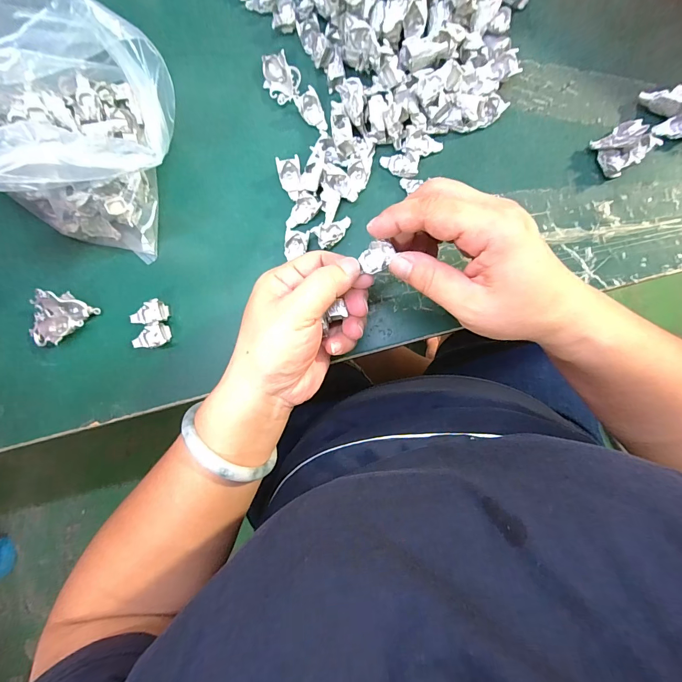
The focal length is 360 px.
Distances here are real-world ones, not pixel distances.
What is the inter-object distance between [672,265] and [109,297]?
0.436 metres

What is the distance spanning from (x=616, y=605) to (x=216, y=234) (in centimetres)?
32.3

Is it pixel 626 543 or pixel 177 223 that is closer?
pixel 626 543

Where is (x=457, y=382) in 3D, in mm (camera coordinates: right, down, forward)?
(114, 41, 351)

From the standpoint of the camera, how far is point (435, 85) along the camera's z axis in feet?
0.879

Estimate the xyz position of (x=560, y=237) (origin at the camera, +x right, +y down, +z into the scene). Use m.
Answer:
(0.167, -0.079, 0.273)

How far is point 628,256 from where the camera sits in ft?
0.874

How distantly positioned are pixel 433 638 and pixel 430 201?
0.615ft

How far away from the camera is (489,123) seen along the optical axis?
0.923ft

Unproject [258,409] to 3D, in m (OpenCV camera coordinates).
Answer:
(-0.049, 0.041, 0.215)

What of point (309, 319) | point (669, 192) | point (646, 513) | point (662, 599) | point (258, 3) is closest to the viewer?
point (662, 599)

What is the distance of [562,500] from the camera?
157 mm

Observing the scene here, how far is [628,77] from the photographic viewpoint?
0.914 ft

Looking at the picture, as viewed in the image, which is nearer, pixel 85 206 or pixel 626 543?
pixel 626 543

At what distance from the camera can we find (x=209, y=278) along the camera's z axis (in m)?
0.298

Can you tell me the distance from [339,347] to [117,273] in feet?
0.669

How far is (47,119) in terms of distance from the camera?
0.252 metres

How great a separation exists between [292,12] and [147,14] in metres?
0.143

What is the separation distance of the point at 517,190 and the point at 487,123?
5.8 centimetres

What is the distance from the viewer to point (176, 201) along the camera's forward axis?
0.303m

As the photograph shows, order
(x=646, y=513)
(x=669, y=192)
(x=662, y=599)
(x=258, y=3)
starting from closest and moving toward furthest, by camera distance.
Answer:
(x=662, y=599), (x=646, y=513), (x=669, y=192), (x=258, y=3)

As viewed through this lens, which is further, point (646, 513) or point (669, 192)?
point (669, 192)

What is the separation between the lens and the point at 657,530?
0.138 m
